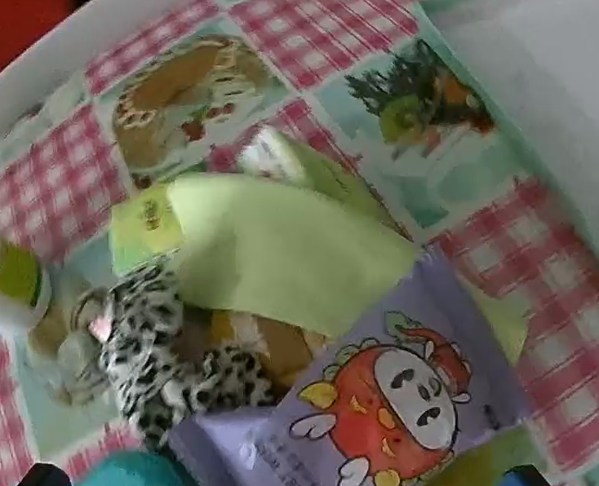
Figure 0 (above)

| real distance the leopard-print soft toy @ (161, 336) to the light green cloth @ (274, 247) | 49 millimeters |
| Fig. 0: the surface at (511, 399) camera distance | 143 millimeters |
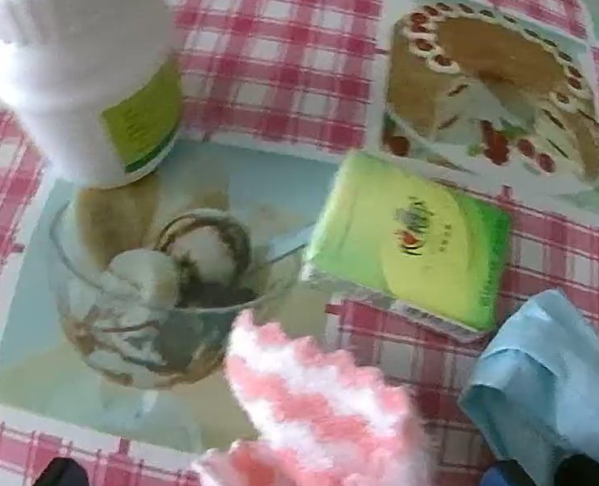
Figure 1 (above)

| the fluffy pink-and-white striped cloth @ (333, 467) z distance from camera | 116 millimeters |
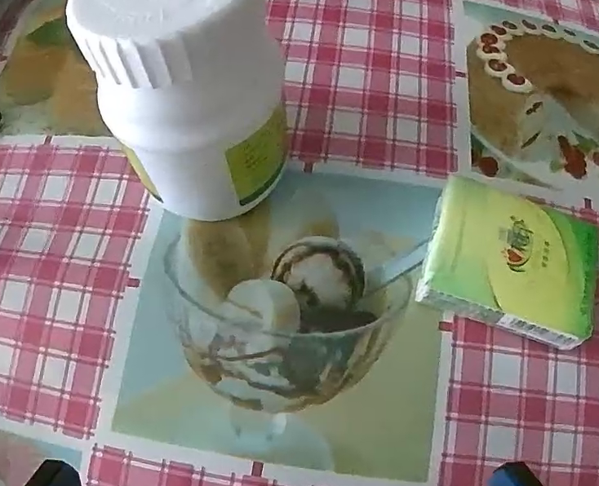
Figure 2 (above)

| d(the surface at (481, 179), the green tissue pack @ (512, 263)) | 52 millimeters |
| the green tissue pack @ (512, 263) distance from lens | 162 millimeters |
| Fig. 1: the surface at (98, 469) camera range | 141 millimeters |
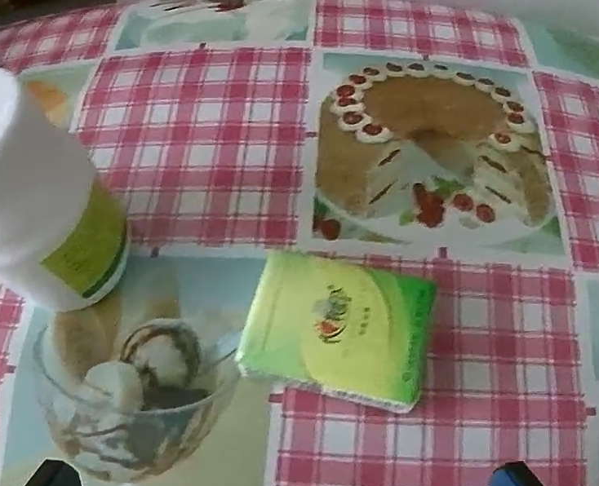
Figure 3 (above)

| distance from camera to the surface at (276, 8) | 283 millimeters |
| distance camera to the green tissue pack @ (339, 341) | 168 millimeters |
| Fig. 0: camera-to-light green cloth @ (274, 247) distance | 174 millimeters |
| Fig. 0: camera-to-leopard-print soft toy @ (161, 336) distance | 163 millimeters |
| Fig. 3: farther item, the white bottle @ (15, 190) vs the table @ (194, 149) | The table |
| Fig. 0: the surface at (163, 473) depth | 139 millimeters |
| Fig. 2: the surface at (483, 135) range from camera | 210 millimeters |
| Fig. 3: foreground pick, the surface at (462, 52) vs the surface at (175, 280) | The surface at (175, 280) |
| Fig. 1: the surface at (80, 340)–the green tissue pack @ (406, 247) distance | 114 millimeters |
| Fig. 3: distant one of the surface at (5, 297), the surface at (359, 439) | The surface at (5, 297) |
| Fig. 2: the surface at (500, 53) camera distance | 230 millimeters |
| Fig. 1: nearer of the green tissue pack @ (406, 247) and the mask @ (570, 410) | The mask |
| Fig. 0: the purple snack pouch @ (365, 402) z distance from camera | 134 millimeters |
